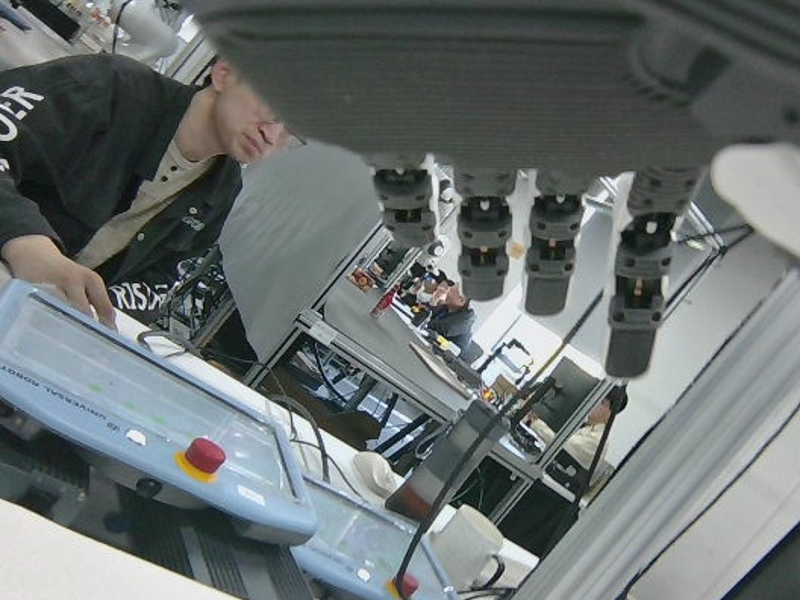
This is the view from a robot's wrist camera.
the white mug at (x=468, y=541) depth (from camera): 992 millimeters
